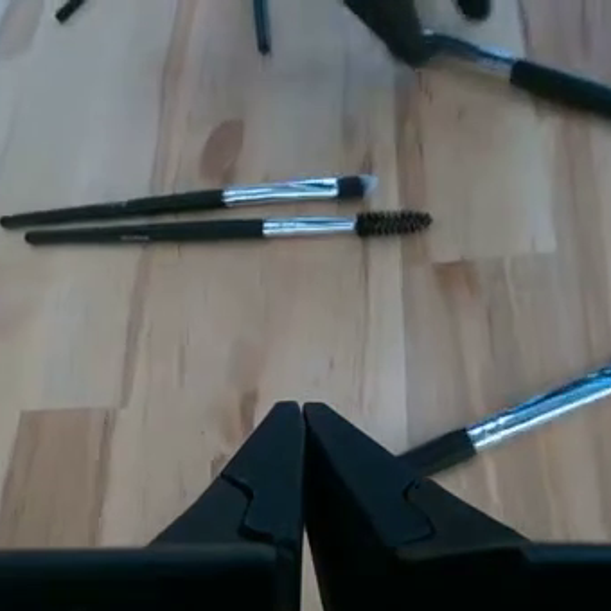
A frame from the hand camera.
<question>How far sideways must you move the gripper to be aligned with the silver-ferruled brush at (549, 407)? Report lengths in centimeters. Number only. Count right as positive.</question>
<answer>6.4</answer>
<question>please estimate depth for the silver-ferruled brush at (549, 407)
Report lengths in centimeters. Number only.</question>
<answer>14.8</answer>
